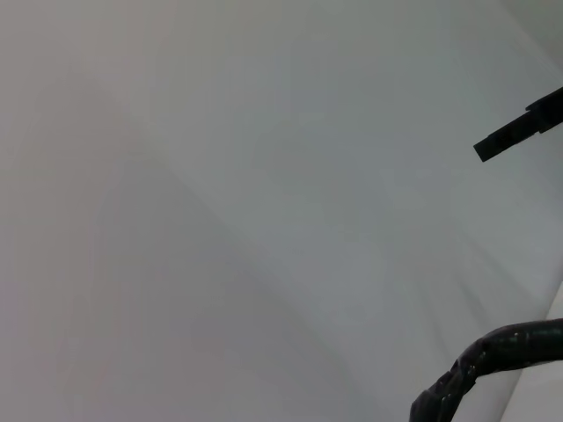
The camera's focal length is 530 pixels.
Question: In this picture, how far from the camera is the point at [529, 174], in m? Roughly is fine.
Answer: Roughly 0.57 m.

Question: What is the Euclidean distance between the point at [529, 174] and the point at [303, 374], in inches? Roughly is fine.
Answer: Roughly 13 in.

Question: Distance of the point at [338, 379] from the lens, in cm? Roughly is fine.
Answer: Roughly 42 cm.

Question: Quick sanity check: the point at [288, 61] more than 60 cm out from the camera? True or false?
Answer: False.

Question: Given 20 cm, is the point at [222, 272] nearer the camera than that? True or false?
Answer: False.

